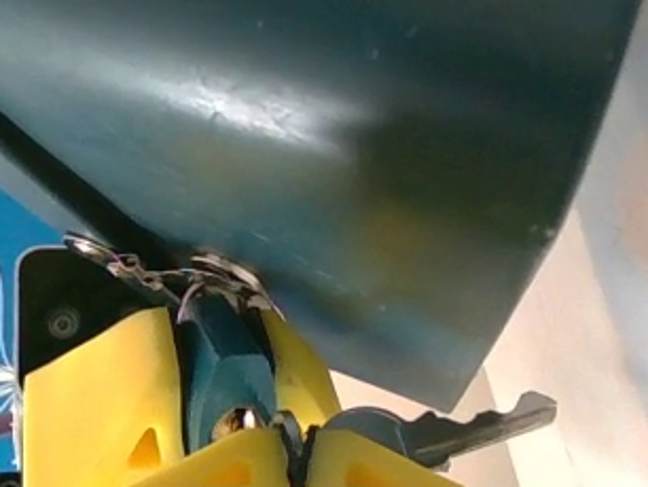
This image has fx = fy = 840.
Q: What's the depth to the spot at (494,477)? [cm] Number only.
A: 69.5
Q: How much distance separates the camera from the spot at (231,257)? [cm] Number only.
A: 12.2
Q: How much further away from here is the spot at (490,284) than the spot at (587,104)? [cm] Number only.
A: 2.6
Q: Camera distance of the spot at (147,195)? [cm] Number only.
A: 10.6
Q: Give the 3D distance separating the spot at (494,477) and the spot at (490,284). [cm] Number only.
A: 64.1
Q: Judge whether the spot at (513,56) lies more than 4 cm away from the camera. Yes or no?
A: Yes.
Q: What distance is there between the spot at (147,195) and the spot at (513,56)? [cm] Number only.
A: 5.6
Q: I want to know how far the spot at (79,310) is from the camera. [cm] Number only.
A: 21.7
